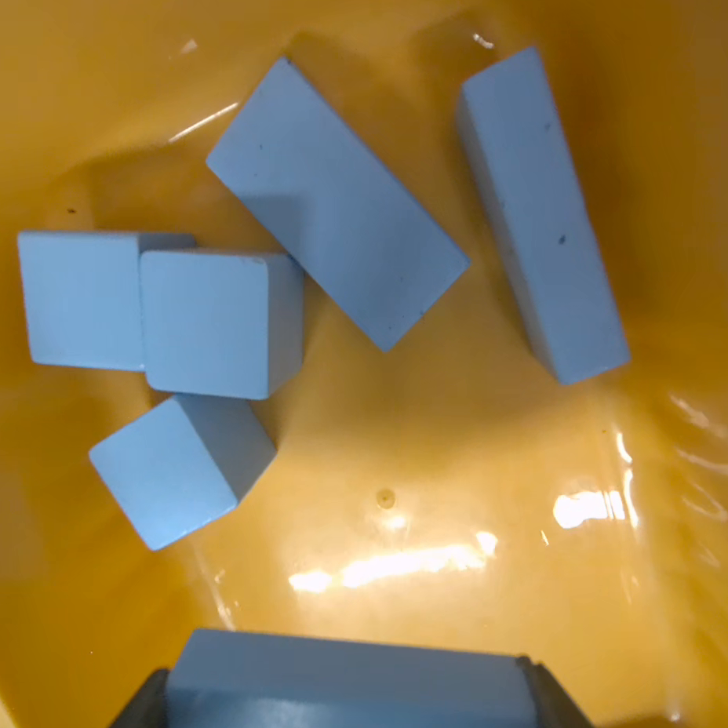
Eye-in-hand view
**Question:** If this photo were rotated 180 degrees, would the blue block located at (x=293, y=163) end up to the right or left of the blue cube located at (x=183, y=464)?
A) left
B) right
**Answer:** A) left

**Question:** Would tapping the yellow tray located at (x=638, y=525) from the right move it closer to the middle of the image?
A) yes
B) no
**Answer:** A) yes

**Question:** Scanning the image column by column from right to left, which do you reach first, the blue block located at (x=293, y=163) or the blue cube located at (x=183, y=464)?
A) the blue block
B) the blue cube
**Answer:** A) the blue block

